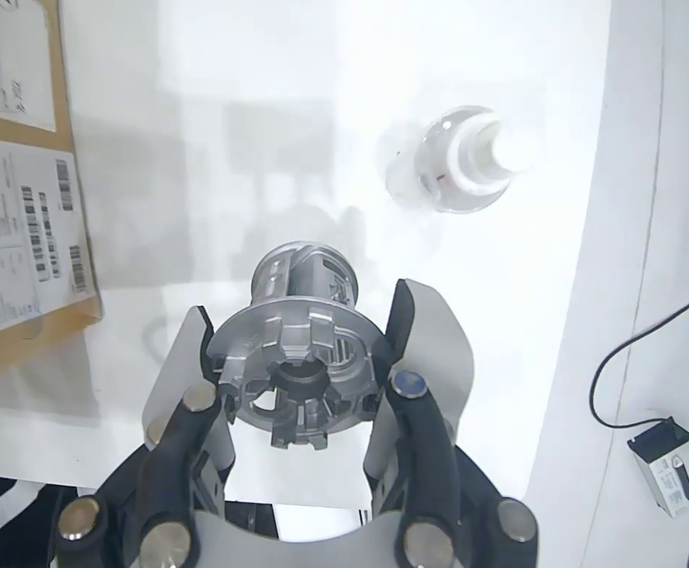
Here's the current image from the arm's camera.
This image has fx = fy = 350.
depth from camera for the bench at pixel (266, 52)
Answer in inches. Approximately 8.4 in.
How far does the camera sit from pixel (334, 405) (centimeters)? Its depth is about 10.5 cm.
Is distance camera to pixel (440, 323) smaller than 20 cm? Yep.
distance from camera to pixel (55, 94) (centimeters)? About 21.1 cm.
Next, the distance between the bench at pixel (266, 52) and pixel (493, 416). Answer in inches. Around 11.8 in, point to point.
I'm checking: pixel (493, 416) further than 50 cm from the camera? Nope.
